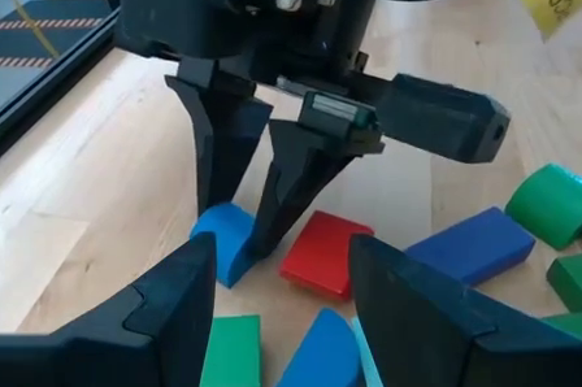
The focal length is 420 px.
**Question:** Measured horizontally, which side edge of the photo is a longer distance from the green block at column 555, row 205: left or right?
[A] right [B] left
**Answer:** [B]

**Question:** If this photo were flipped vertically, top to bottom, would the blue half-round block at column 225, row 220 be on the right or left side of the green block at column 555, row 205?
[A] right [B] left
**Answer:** [B]

